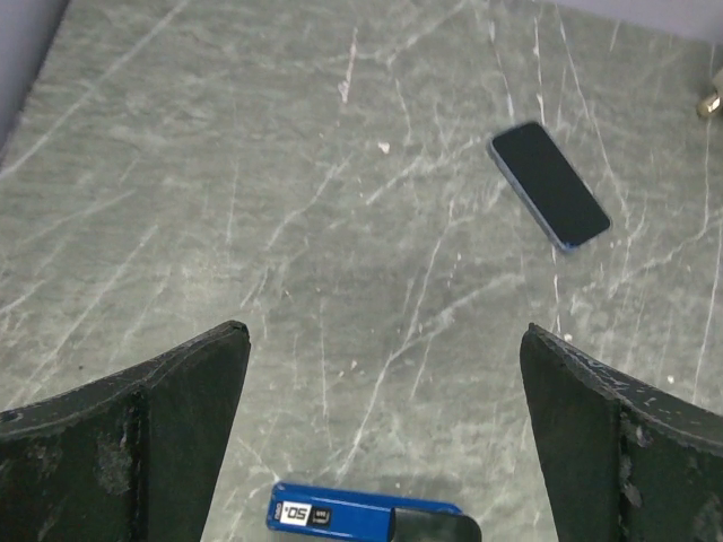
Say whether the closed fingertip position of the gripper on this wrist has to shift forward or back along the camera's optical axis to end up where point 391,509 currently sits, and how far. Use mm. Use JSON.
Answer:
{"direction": "forward", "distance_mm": 182}

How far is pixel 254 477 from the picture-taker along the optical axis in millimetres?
372

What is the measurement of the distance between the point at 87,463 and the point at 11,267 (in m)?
0.402

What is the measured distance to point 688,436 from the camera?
0.063 meters

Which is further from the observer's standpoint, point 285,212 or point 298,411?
point 285,212

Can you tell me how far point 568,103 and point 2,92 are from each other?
57.1cm

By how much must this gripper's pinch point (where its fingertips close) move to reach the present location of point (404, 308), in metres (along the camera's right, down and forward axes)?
(0.033, 0.015, 0.287)

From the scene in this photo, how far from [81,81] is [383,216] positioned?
1.006ft

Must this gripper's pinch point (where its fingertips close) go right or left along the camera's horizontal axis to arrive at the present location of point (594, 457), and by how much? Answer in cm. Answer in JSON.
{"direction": "right", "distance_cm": 3.7}

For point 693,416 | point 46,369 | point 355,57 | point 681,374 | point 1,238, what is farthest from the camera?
point 355,57

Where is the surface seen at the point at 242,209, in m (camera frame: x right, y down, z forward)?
(-0.106, -0.055, 0.449)

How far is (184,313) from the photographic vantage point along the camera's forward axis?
409 millimetres

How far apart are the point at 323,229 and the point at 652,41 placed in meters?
0.531

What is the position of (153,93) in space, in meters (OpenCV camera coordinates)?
(-0.197, -0.169, 0.480)

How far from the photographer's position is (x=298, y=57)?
521mm

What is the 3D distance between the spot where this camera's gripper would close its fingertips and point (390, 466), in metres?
0.275

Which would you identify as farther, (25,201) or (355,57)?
(355,57)

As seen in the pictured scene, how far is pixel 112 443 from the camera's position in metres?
0.084

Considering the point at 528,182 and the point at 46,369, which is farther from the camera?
the point at 528,182

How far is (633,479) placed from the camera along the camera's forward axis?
73 millimetres

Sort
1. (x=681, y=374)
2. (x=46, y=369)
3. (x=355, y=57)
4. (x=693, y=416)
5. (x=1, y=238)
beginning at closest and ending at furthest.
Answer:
(x=693, y=416) < (x=46, y=369) < (x=1, y=238) < (x=681, y=374) < (x=355, y=57)

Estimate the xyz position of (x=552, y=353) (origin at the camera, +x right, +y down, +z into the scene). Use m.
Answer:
(0.046, 0.020, 0.113)

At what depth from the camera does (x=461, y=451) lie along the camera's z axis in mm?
398

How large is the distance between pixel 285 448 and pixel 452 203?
0.897ft

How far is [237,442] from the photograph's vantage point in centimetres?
37.9

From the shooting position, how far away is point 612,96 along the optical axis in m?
0.573

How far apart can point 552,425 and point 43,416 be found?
102 mm
